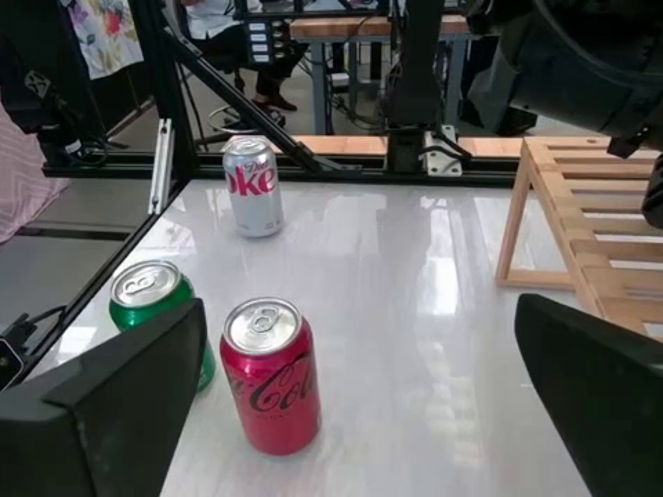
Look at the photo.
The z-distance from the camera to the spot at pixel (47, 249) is 221 centimetres.
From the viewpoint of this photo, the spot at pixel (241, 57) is 244 centimetres away.
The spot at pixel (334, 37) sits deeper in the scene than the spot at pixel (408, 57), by 146 centimetres.
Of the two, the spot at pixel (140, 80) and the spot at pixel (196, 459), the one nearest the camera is the spot at pixel (196, 459).
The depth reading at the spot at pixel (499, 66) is 23 centimetres.
